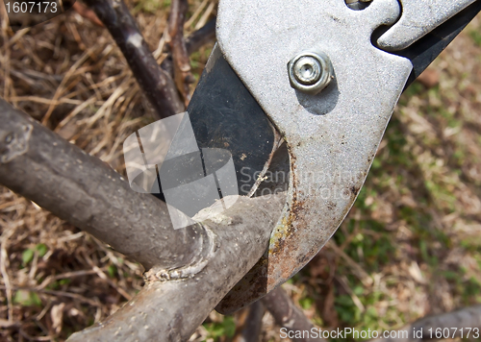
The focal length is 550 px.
Input: is the steel rivet bolt thinner than 3 cm across
Output: Yes
